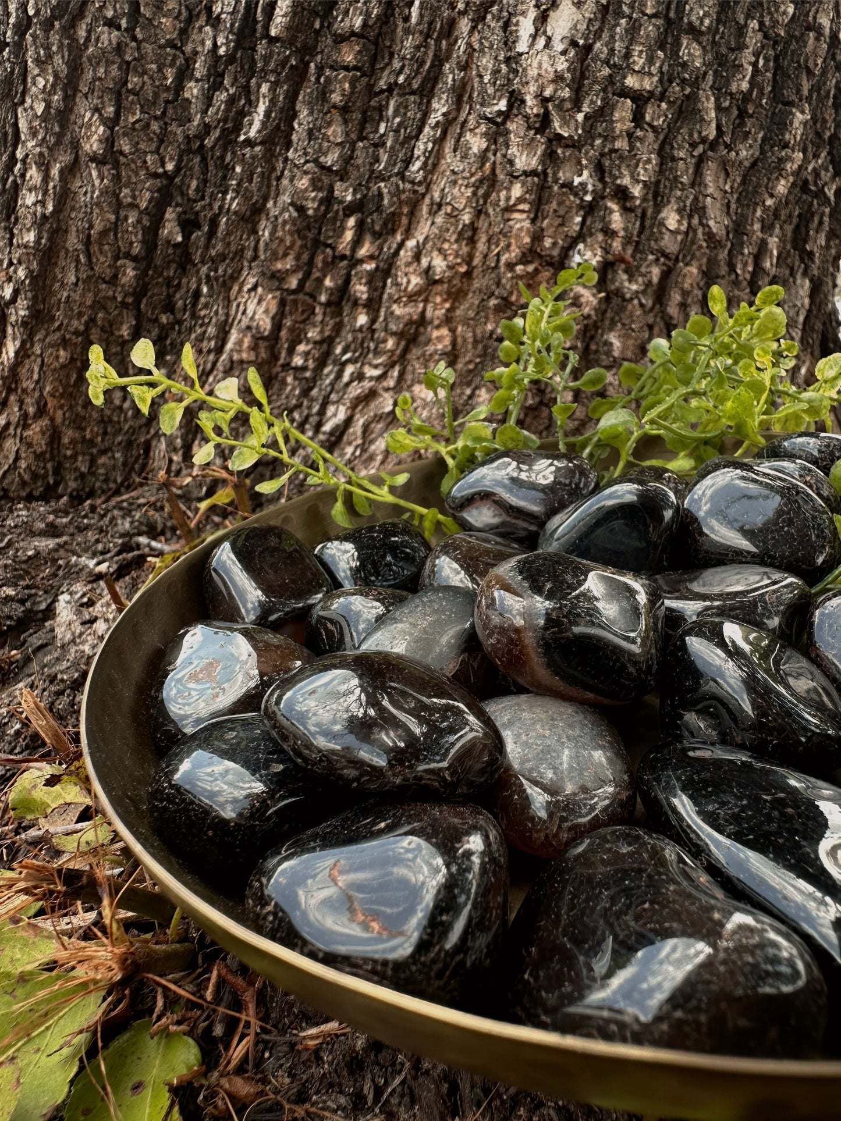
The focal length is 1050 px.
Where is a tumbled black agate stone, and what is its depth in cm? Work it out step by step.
Pixel: (658, 955)
Opposite edges: (520, 910), (824, 1011)
Size in pixels = √((824 − 520)² + (1011 − 910)²) = 320 px
Real size ≈ 3.0 cm
Depth = focal length × real size / size in pixels = 1050 × 3.0 / 320 = 9.8 cm
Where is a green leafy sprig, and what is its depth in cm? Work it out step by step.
Pixel: (255, 436)
Opposite edges: (90, 352), (457, 530)
Size in pixels = √((457 − 90)² + (530 − 352)²) = 408 px
Real size ≈ 6.9 cm
Depth = focal length × real size / size in pixels = 1050 × 6.9 / 408 = 17.8 cm
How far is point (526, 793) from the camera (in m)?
0.122
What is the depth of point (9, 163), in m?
0.221
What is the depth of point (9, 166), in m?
0.222
